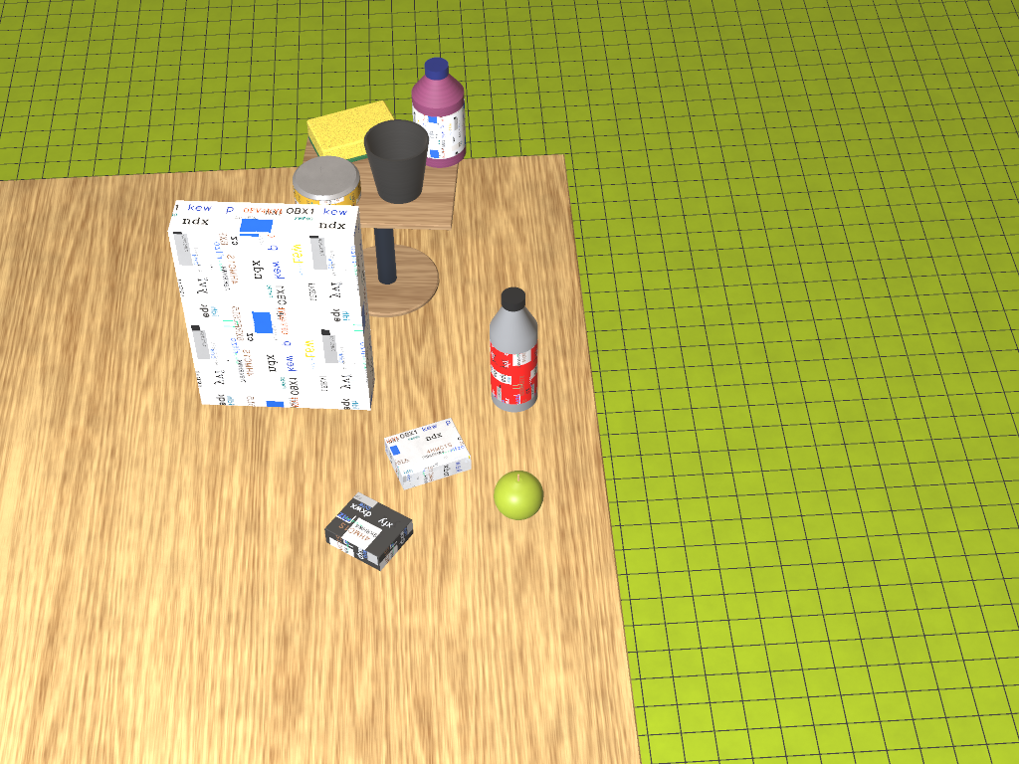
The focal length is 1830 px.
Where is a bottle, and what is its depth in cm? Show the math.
Location: (441, 113)
Edge pixels: (436, 57), (440, 167)
Size in pixels = √((440 − 436)² + (167 − 57)²) = 110 px
Physical size ≈ 14.6 cm
Depth = focal length × physical size / size in pixels = 1830 × 14.6 / 110 = 242.9 cm
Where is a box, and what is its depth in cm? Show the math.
Location: (369, 531)
Edge pixels: (338, 514), (400, 547)
Size in pixels = √((400 − 338)² + (547 − 514)²) = 70 px
Physical size ≈ 8.7 cm
Depth = focal length × physical size / size in pixels = 1830 × 8.7 / 70 = 227.4 cm
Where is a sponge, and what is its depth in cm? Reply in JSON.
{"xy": [346, 130], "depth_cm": 236.8}
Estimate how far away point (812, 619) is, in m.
2.874
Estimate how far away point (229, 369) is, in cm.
230.2
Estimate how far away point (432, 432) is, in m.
2.282
